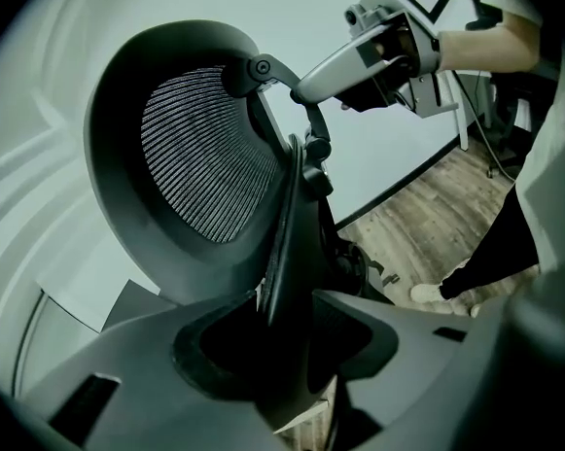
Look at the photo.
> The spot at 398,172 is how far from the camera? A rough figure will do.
Roughly 93 cm
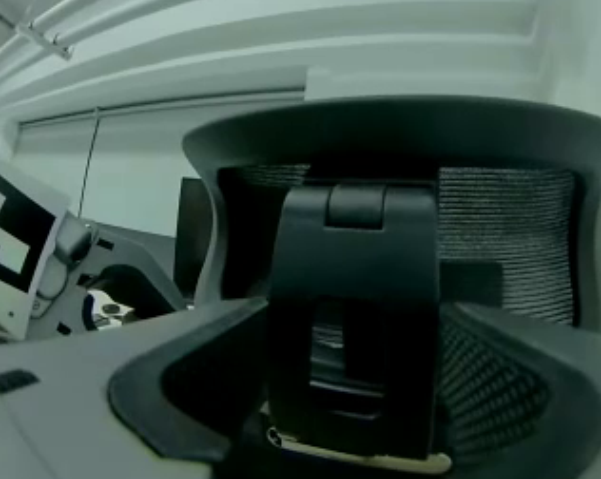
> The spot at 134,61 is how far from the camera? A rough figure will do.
Roughly 151 cm
